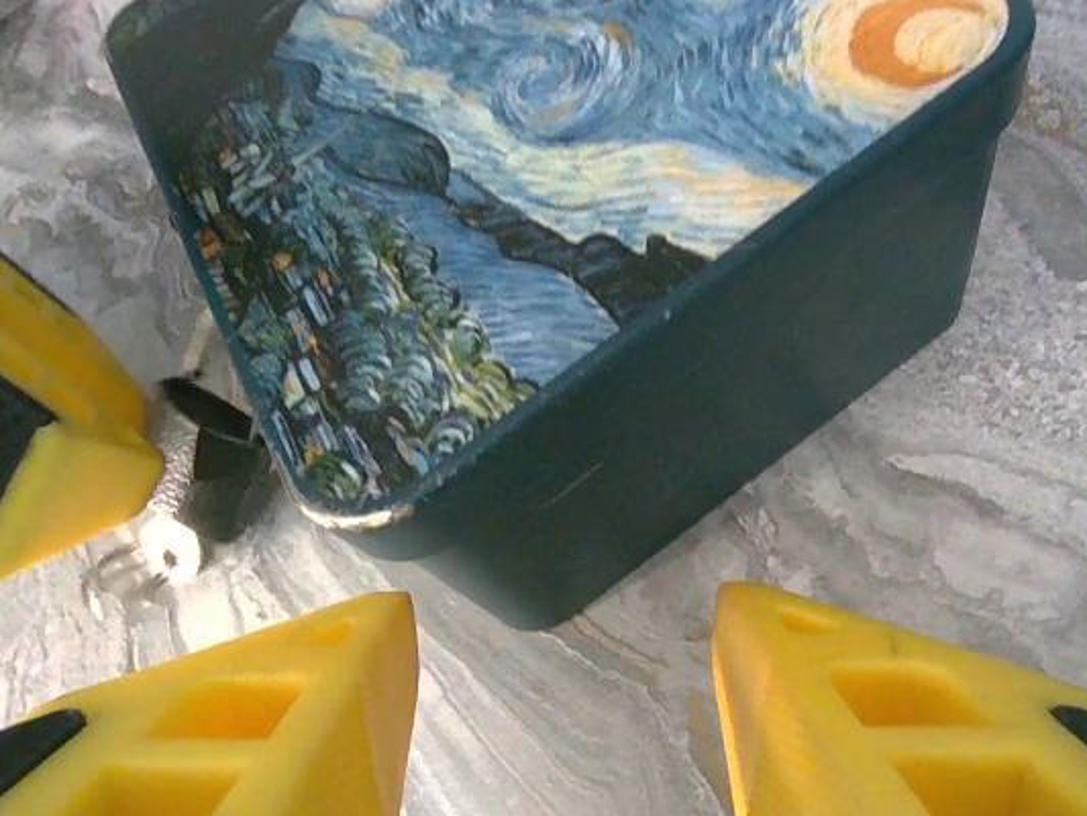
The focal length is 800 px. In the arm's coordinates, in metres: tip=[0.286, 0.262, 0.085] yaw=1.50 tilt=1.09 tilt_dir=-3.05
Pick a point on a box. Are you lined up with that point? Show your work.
Box: pixel (576, 145)
Spot straight below the gripper: (678, 725)
Error right in the picture: about 0.007 m, ignoring height (the point only appears left of the landing spot because of the viewpoint)
Error up in the picture: about 0.071 m
Picture right, in the arm's axes = (cos(yaw), sin(yaw)) = (cos(1.50), sin(1.50)) = (0.071, 0.997)
Picture up, in the arm's axes = (-sin(yaw), cos(yaw)) = (-0.997, 0.071)
Move = error right * picture right + error up * picture up = 0.007 * (0.071, 0.997) + 0.071 * (-0.997, 0.071) = (-0.070, 0.012) m
New position = tip + move = (0.286, 0.262) + (-0.070, 0.012) = (0.216, 0.274) m
Length of the move = sqrt((-0.070)^2 + 0.012^2) = 0.071 m
Lined up (within 0.02 m)? 0.071 >= 0.02, so no
